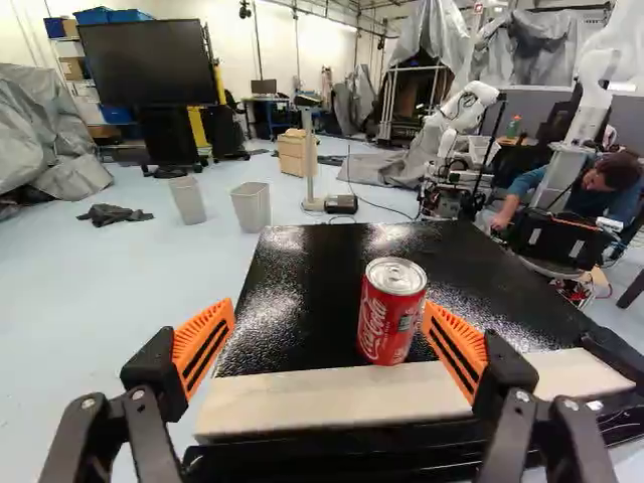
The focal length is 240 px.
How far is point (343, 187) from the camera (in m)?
3.187
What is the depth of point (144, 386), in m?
0.101
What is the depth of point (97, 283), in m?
1.530
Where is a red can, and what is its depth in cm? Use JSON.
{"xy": [394, 282], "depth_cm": 21.7}
